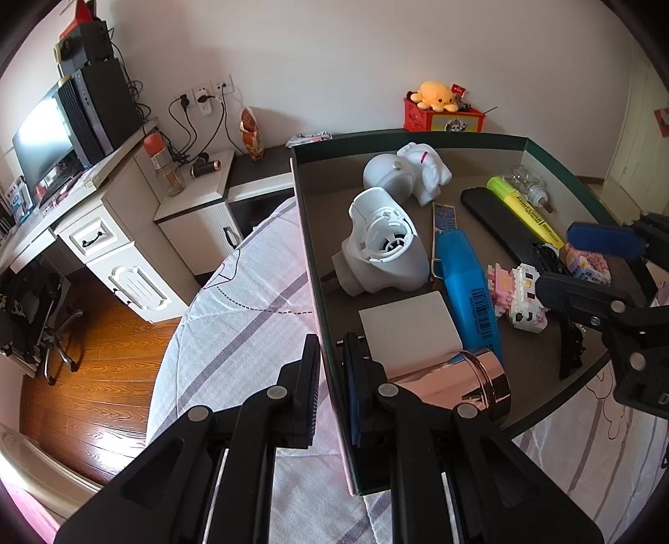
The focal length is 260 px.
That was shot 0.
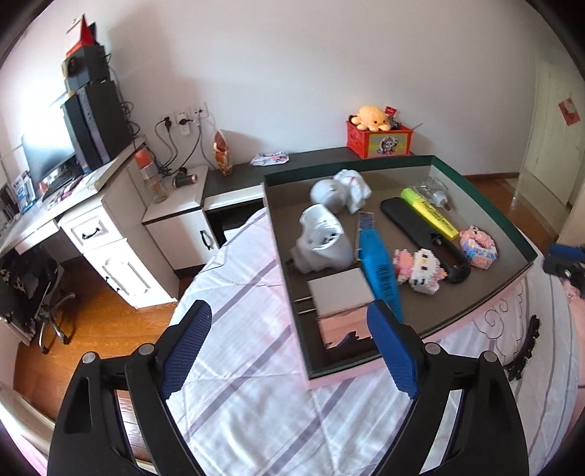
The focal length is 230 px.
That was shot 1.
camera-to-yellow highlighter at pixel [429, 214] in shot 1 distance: 10 inches
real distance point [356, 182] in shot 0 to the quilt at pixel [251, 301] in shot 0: 6 inches
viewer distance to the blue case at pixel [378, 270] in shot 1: 7 inches
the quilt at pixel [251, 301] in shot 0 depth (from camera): 7 inches
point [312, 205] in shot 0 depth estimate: 9 inches
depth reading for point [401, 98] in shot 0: 37 inches
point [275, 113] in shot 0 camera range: 37 inches
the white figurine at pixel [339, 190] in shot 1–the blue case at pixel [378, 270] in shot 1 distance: 4 inches
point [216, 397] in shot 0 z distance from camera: 5 inches
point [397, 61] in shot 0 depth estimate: 32 inches
